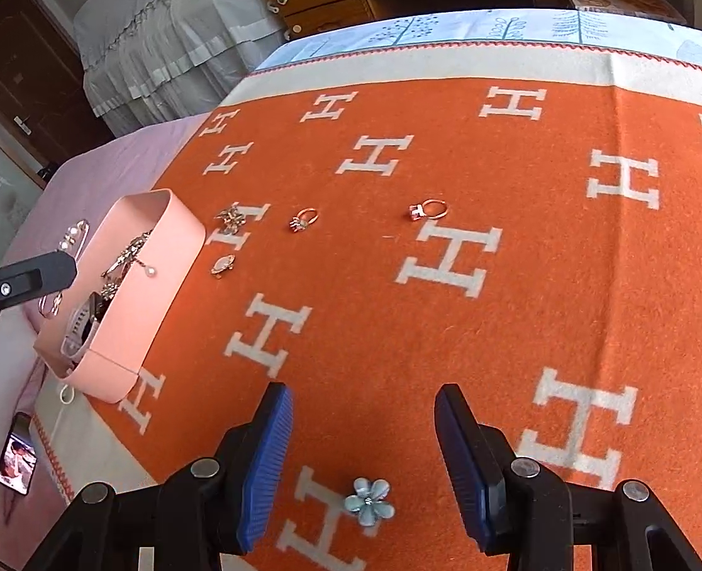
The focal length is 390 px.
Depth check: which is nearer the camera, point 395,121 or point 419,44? point 395,121
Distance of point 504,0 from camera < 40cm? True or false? false
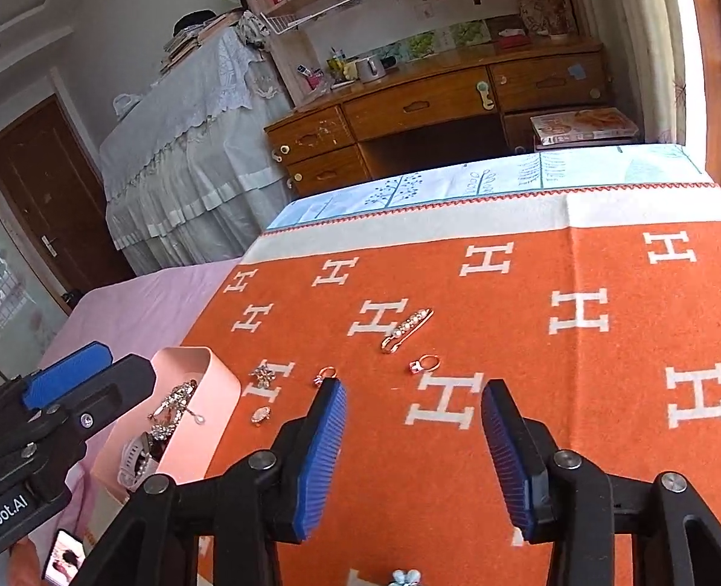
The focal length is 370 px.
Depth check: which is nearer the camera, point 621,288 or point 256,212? point 621,288
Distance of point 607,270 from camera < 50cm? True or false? true
